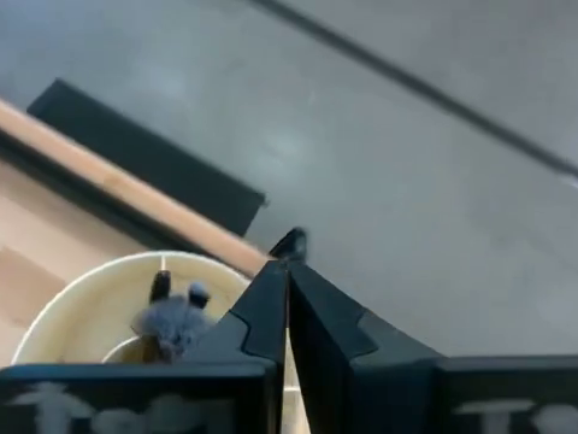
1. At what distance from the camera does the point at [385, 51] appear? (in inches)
61.1in
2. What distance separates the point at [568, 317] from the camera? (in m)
1.363m
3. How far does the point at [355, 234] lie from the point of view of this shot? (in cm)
128.5cm
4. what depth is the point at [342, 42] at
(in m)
1.520m
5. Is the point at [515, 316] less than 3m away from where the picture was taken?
yes
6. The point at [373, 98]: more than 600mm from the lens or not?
yes
